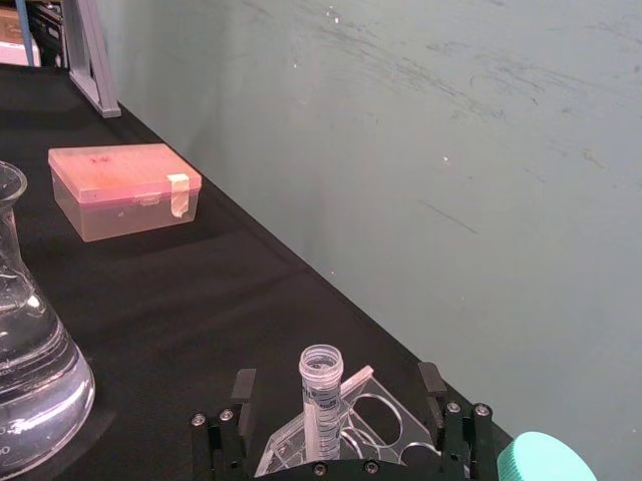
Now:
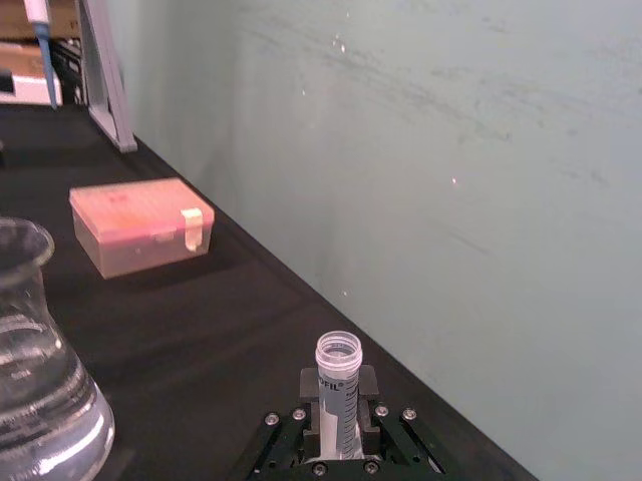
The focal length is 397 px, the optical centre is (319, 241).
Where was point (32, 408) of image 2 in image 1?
[7, 366]
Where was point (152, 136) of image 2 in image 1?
[137, 106]
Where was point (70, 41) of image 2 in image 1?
[49, 6]
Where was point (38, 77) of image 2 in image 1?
[15, 43]
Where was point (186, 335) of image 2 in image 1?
[170, 301]
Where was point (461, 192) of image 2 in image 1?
[452, 171]
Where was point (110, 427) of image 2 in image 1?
[91, 388]
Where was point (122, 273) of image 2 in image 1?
[105, 237]
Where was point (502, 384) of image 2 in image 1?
[485, 362]
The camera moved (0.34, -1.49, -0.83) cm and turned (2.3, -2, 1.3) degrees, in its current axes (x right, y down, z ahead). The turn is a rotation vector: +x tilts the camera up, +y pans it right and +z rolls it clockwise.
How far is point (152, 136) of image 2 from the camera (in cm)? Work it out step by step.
Same point in image 1: (137, 106)
Lens distortion: small
Corrected for the turn = (137, 106) rotated by (-2.3, 2, -1.3) degrees = (153, 129)
Shift in y = 129 - 136 = -7 px, too small to triangulate
Estimated depth: about 136.9 cm
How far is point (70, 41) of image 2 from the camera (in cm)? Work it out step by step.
Same point in image 1: (49, 6)
Lens distortion: small
Corrected for the turn = (49, 6) rotated by (-2.3, 2, -1.3) degrees = (70, 38)
Shift in y = 38 - 41 = -3 px, too small to triangulate
Estimated depth: about 139.1 cm
